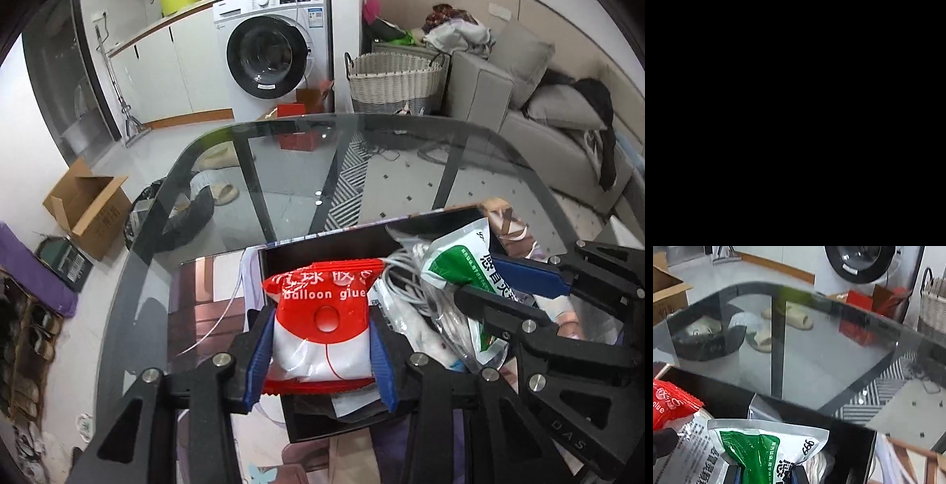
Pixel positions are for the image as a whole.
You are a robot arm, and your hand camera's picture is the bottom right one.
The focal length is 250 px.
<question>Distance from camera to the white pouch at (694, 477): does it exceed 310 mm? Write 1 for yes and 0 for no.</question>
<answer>0</answer>
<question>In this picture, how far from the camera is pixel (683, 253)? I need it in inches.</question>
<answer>82.2 in</answer>
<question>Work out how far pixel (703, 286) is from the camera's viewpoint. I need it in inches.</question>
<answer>65.5 in</answer>
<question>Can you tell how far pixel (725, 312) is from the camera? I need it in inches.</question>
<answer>20.5 in</answer>
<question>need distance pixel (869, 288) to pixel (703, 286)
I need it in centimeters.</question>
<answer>114.9 cm</answer>
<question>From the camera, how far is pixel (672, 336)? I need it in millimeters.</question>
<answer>415 mm</answer>
